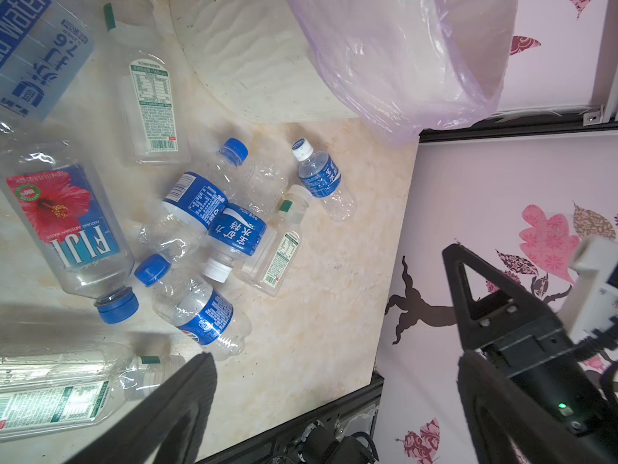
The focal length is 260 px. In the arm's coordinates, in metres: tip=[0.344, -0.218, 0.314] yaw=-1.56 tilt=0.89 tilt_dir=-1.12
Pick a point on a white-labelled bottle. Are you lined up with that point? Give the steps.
White-labelled bottle: at (43, 389)
Where the gripper would land, going straight down: (131, 246)
Offset right in the picture ≈ -0.076 m
Offset up in the picture ≈ -0.090 m
Picture right, in the arm's axes = (cos(yaw), sin(yaw)) = (cos(-1.56), sin(-1.56)) = (0.011, -1.000)
Picture up, in the arm's axes = (-sin(yaw), cos(yaw)) = (1.000, 0.011)
Move = offset right × picture right + offset up × picture up = -0.076 × (0.011, -1.000) + (-0.090) × (1.000, 0.011) = (-0.091, 0.075) m
Goal = tip + move = (0.344, -0.218) + (-0.091, 0.075) = (0.253, -0.143) m
Length of the move = √((-0.091)² + 0.075²) = 0.118 m
Lined up (within 0.02 m)? 0.118 ≥ 0.02, so no
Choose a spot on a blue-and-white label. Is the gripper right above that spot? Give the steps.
Blue-and-white label: at (205, 327)
Where the gripper would land, going straight down: (131, 246)
Offset right in the picture ≈ 0.052 m
Offset up in the picture ≈ -0.094 m
Picture right, in the arm's axes = (cos(yaw), sin(yaw)) = (cos(-1.56), sin(-1.56)) = (0.011, -1.000)
Picture up, in the arm's axes = (-sin(yaw), cos(yaw)) = (1.000, 0.011)
Move = offset right × picture right + offset up × picture up = 0.052 × (0.011, -1.000) + (-0.094) × (1.000, 0.011) = (-0.093, -0.053) m
Goal = tip + move = (0.344, -0.218) + (-0.093, -0.053) = (0.251, -0.271) m
Length of the move = √((-0.093)² + (-0.053)²) = 0.107 m
Lined up (within 0.02 m)? 0.107 ≥ 0.02, so no
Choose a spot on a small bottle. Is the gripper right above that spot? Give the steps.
Small bottle: at (318, 171)
Where the gripper would land, going straight down: (131, 246)
Offset right in the picture ≈ 0.239 m
Offset up in the picture ≈ 0.084 m
Picture right, in the arm's axes = (cos(yaw), sin(yaw)) = (cos(-1.56), sin(-1.56)) = (0.011, -1.000)
Picture up, in the arm's axes = (-sin(yaw), cos(yaw)) = (1.000, 0.011)
Move = offset right × picture right + offset up × picture up = 0.239 × (0.011, -1.000) + 0.084 × (1.000, 0.011) = (0.087, -0.238) m
Goal = tip + move = (0.344, -0.218) + (0.087, -0.238) = (0.431, -0.456) m
Length of the move = √(0.087² + (-0.238)²) = 0.253 m
Lined up (within 0.02 m)? 0.253 ≥ 0.02, so no
